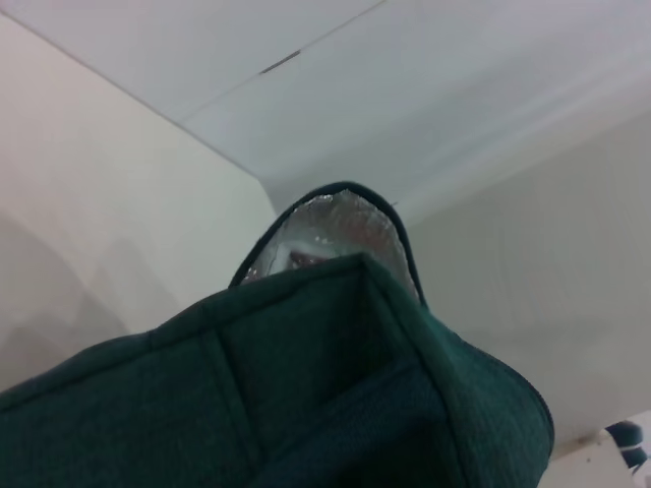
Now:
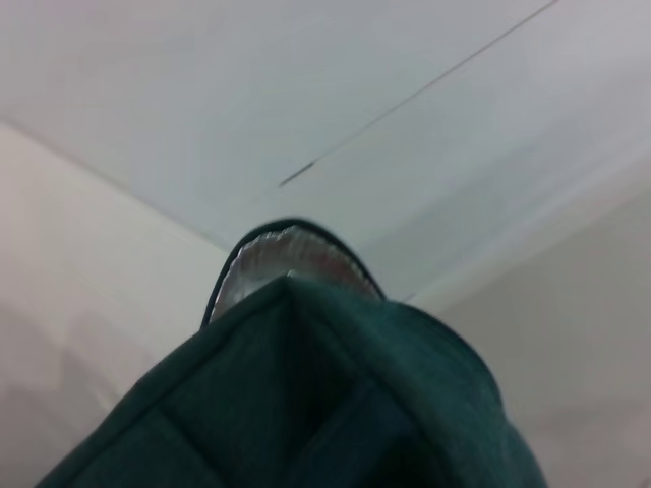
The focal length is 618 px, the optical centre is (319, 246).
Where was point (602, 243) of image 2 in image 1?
[590, 164]
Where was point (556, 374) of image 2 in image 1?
[525, 290]
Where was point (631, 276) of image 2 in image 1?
[613, 199]
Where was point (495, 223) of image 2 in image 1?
[486, 135]
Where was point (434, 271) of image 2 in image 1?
[417, 180]
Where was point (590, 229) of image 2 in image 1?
[580, 148]
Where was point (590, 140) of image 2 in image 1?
[596, 54]
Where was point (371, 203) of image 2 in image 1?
[359, 103]
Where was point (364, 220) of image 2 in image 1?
[350, 120]
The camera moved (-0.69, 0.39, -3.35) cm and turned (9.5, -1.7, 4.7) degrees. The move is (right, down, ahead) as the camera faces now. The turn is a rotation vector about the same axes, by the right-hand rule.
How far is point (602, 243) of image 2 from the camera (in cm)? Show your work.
Same point in image 1: (590, 164)
Lens distortion: small
Without the rotation = (590, 164) rotated by (-9.5, 1.7, -4.7) degrees = (605, 244)
Disparity in x = 605 - 602 = 3 px, too small to triangulate
Estimated depth ~ 148.4 cm
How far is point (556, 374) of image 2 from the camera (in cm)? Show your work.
Same point in image 1: (525, 290)
Lens distortion: small
Without the rotation = (525, 290) rotated by (-9.5, 1.7, -4.7) degrees = (558, 377)
Disparity in y = 377 - 374 = 3 px, too small to triangulate
Estimated depth ~ 146.9 cm
